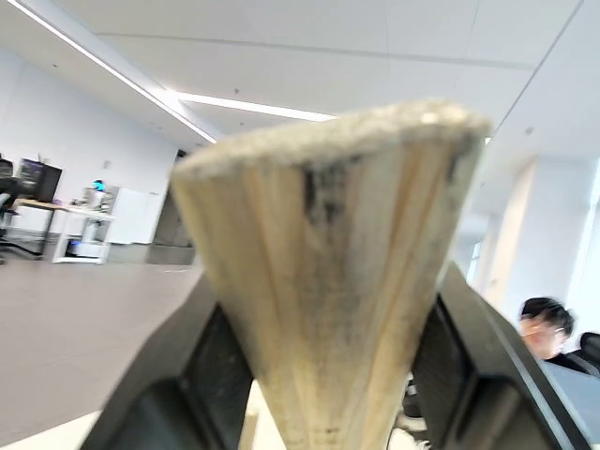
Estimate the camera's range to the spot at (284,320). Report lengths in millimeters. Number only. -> 61
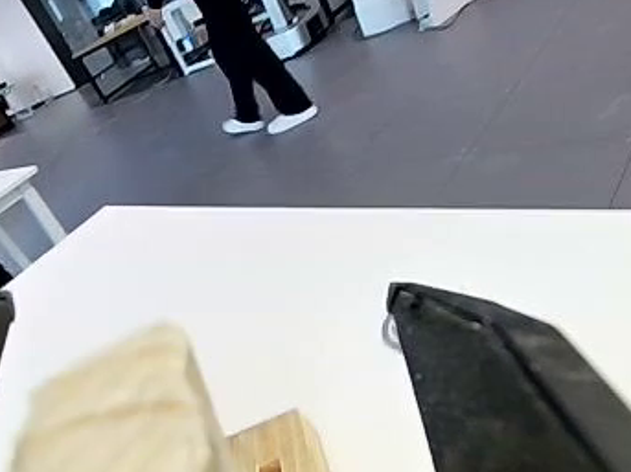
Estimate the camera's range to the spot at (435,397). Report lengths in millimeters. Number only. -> 89
